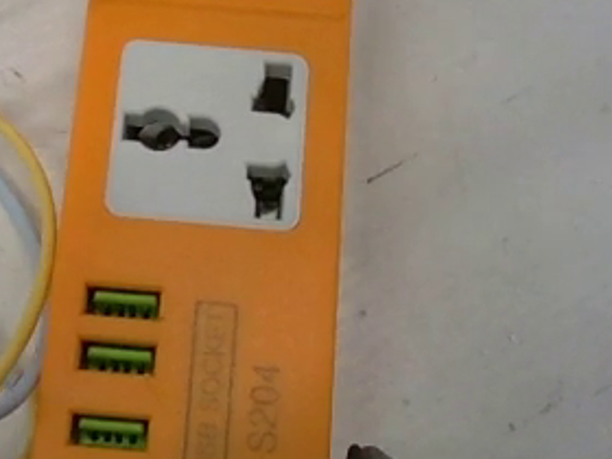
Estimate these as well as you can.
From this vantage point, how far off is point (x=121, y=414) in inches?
5.3 in
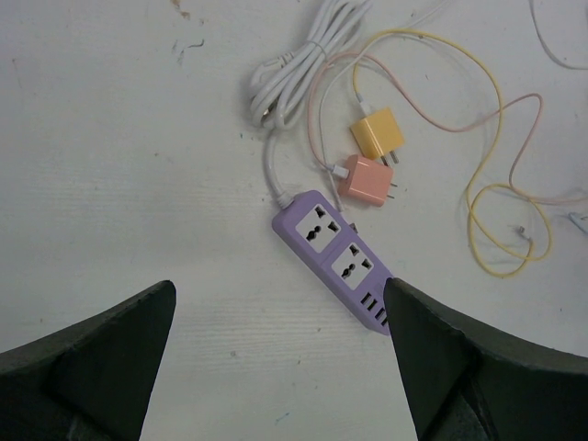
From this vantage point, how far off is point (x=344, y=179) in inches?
14.2 in
